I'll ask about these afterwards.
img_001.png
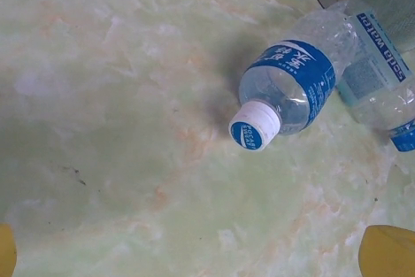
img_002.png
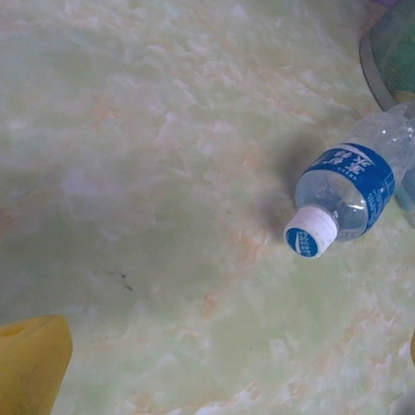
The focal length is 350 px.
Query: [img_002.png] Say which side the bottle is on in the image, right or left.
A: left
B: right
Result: B
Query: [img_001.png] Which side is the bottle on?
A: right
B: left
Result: A
